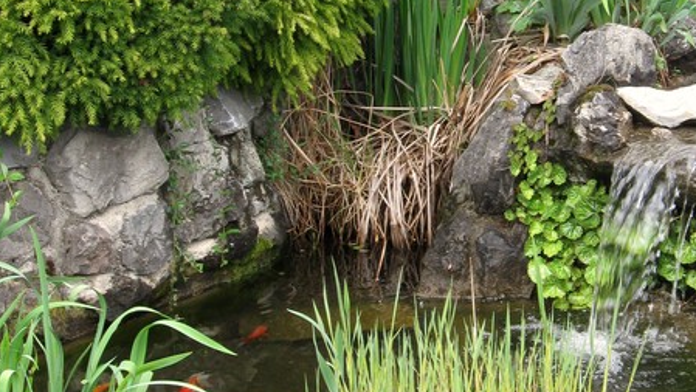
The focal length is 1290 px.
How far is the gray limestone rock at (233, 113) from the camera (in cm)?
566.0
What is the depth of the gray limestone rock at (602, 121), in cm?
555.1
